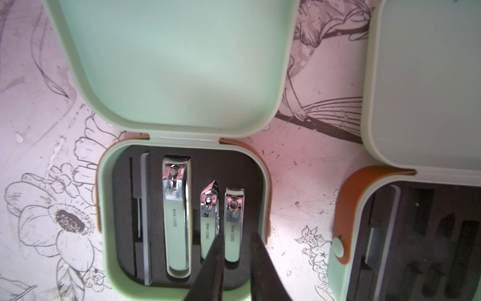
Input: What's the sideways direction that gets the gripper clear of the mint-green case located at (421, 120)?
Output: Left.
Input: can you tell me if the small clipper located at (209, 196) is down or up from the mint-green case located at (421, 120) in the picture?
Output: Down.
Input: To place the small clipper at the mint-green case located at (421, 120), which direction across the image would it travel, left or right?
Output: Right.
